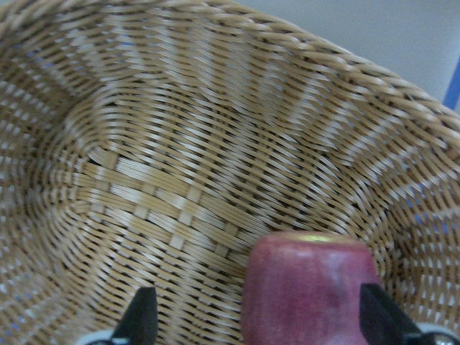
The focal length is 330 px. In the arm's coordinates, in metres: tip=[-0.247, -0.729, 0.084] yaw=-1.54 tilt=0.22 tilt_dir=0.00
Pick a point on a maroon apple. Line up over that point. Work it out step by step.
Maroon apple: pixel (305, 276)
Going straight down, the gripper lands at: (253, 282)
Offset right in the image ~ 0.026 m
Offset up in the image ~ 0.005 m
Image right, in the arm's axes = (cos(yaw), sin(yaw)) = (cos(-1.54), sin(-1.54)) = (0.031, -1.000)
Image up, in the arm's axes = (-sin(yaw), cos(yaw)) = (1.000, 0.031)
Move = offset right * image right + offset up * image up = 0.026 * (0.031, -1.000) + 0.005 * (1.000, 0.031) = (0.006, -0.026) m
Goal = tip + move = (-0.247, -0.729) + (0.006, -0.026) = (-0.241, -0.755) m
Distance to move = sqrt(0.006**2 + (-0.026)**2) = 0.027 m
Lined up already (within 0.02 m)? 0.027 >= 0.02, so no
